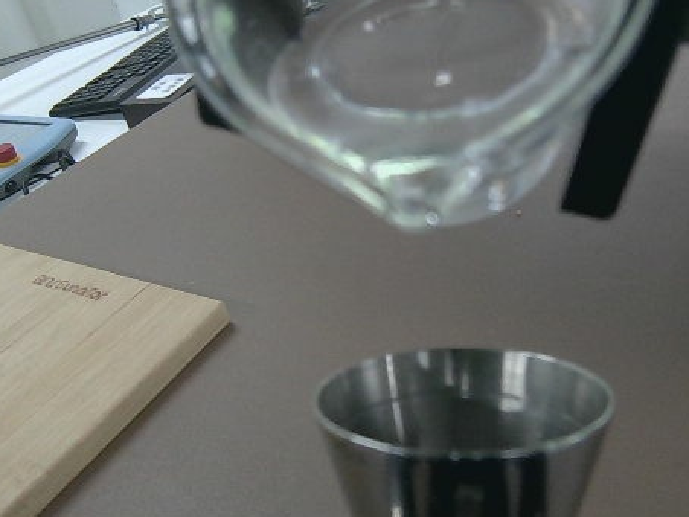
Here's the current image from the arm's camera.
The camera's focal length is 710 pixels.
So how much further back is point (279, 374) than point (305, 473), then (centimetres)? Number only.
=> 6.1
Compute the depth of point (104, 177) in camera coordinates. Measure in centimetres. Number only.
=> 67.9
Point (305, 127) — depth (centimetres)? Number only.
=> 8.2
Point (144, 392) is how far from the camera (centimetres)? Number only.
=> 40.8
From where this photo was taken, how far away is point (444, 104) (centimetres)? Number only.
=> 7.7
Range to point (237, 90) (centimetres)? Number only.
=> 8.8
